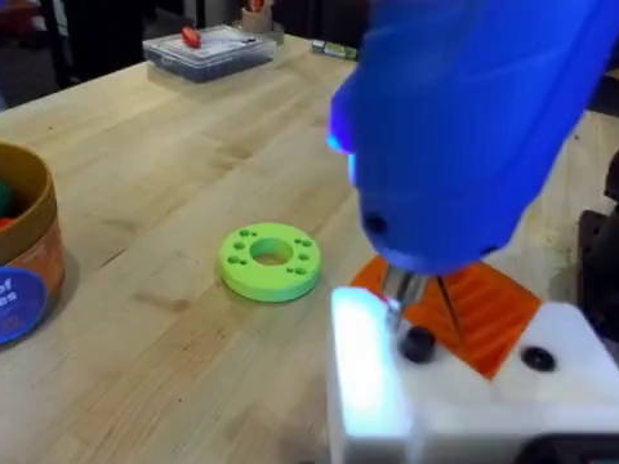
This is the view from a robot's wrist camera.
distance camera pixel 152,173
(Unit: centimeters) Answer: 52.6 centimeters
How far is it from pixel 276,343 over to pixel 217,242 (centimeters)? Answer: 12.9 centimeters
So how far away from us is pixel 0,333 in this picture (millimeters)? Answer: 314 millimeters
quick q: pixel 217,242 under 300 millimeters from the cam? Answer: no
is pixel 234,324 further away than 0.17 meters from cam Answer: yes
